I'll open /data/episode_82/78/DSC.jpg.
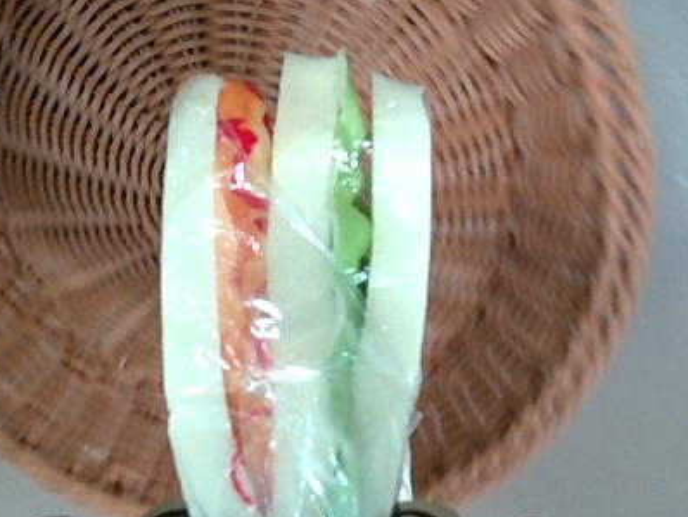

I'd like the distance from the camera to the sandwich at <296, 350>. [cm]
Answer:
~10.7 centimetres
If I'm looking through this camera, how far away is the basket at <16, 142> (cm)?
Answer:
~27.5 centimetres
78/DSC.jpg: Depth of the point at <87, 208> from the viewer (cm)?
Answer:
~28.0 centimetres
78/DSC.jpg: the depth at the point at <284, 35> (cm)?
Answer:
~24.5 centimetres
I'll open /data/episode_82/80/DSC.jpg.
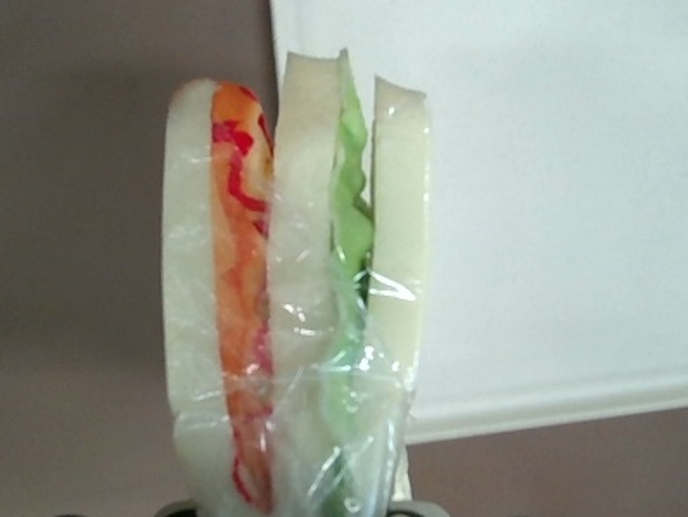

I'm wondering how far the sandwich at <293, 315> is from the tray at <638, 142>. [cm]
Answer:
~24.7 centimetres
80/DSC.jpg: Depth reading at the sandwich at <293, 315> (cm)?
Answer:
~10.8 centimetres
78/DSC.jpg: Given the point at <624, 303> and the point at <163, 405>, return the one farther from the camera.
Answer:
the point at <163, 405>
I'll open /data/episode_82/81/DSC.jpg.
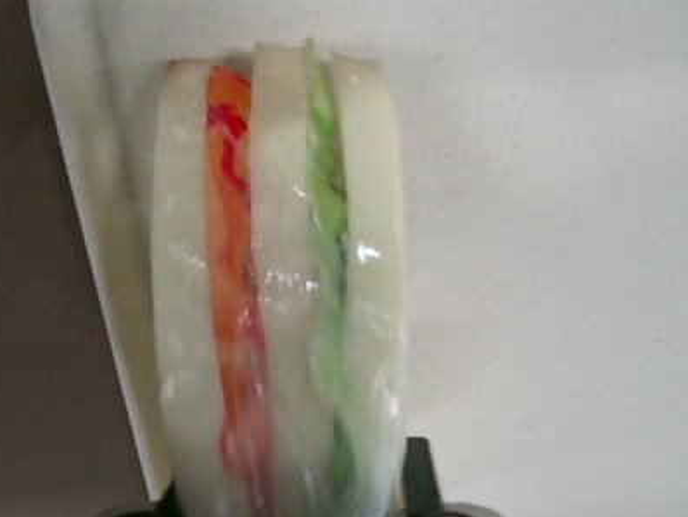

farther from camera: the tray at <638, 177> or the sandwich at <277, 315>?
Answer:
the tray
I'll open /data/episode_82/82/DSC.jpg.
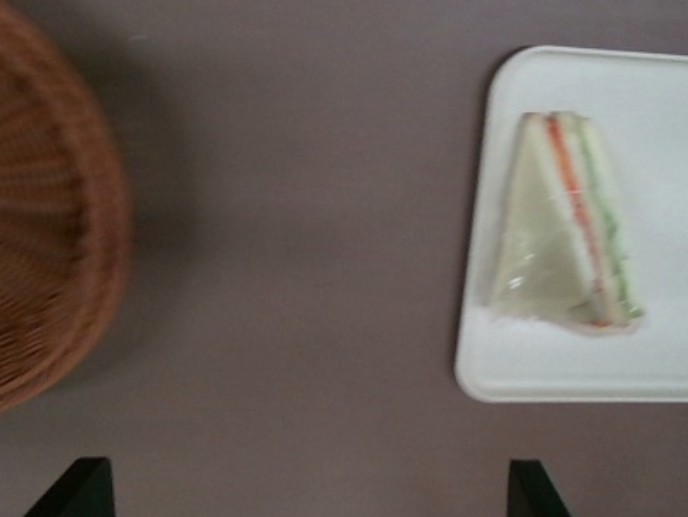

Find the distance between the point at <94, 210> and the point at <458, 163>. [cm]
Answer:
~23.5 centimetres
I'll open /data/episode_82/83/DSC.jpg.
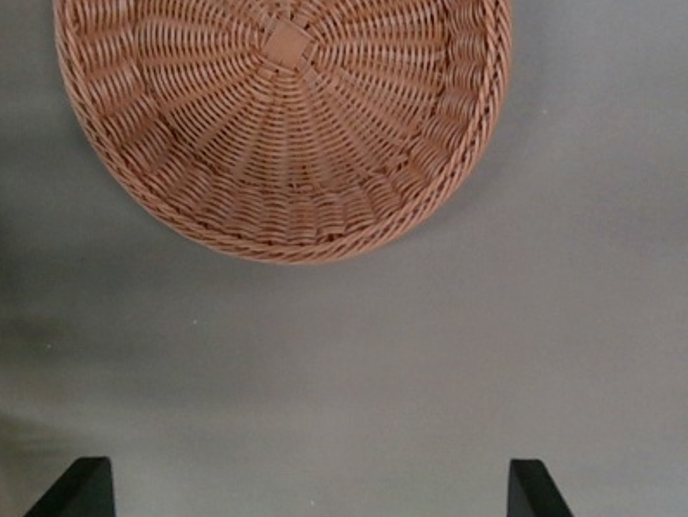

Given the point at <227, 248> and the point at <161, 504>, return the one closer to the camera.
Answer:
the point at <227, 248>
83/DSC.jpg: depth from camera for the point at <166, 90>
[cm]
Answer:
~48.3 centimetres
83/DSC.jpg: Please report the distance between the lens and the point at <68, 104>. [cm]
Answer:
~50.5 centimetres
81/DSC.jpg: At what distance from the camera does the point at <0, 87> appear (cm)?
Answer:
~15.2 centimetres
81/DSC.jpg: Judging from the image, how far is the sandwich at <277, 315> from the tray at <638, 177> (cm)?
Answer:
~12.3 centimetres
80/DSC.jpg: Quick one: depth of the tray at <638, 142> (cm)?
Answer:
~30.0 centimetres
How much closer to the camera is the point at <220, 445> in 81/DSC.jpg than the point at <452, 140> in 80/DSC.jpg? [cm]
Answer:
17.6 centimetres
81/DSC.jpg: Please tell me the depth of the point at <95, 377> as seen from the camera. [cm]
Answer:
~18.6 centimetres
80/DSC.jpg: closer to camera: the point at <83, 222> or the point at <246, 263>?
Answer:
the point at <246, 263>
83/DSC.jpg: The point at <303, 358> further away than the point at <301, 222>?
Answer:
yes
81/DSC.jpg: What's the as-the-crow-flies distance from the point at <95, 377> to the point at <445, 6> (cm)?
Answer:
~13.3 centimetres
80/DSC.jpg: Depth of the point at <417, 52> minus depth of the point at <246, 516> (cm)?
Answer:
~16.6 centimetres
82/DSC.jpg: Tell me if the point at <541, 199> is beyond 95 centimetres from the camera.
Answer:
no
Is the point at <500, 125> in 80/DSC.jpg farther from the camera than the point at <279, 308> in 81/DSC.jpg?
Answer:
yes
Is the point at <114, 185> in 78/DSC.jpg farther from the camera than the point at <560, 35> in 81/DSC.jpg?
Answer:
yes
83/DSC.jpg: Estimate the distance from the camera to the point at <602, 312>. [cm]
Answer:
~53.6 centimetres
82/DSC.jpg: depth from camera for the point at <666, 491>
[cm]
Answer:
~57.4 centimetres
